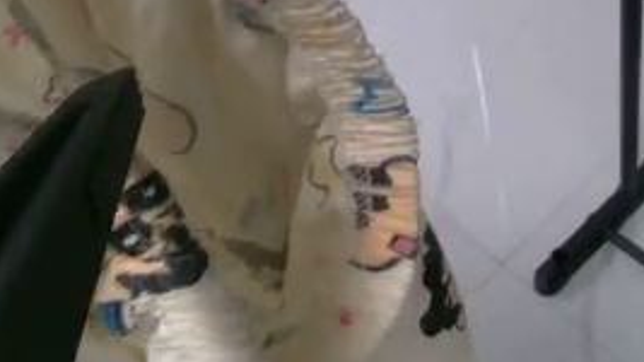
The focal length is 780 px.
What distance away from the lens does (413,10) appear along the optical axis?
1.503 metres

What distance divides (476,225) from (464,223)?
0.020 m

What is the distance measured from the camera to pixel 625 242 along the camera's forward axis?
1.149 m

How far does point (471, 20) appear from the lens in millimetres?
1451

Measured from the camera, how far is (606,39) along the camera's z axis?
133.9cm

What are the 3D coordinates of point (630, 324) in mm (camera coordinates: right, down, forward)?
(437, 202, 1093)

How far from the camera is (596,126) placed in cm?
126.3

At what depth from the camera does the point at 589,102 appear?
1290 millimetres

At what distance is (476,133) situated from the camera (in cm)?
132.6

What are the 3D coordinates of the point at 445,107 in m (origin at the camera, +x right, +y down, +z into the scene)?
(0.220, -0.132, 1.370)

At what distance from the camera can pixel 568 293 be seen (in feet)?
3.753

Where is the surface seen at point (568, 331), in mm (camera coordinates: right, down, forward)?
(354, 215, 1116)

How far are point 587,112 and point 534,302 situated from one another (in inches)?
13.73

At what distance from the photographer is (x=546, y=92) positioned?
52.09 inches
